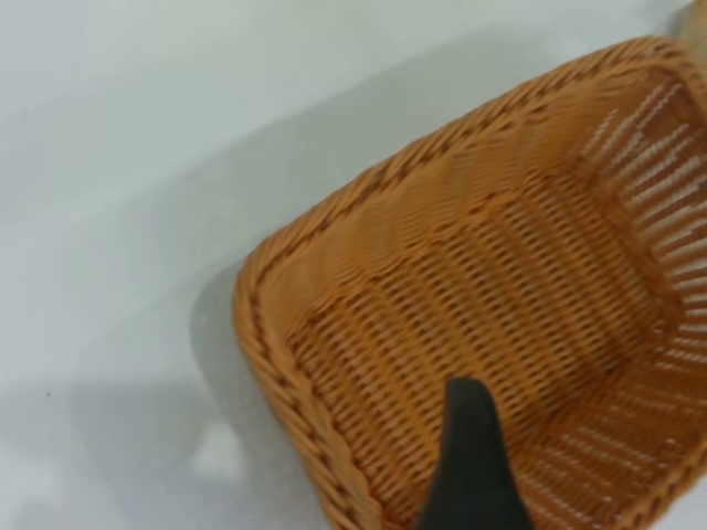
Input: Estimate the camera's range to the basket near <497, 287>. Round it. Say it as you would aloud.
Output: Forty centimetres.
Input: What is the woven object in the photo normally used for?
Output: It is used for holding or carrying things.
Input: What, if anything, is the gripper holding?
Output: Nothing
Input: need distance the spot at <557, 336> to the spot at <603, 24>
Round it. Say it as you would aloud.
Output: Twenty-three centimetres.
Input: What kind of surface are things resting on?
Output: A plain white surface
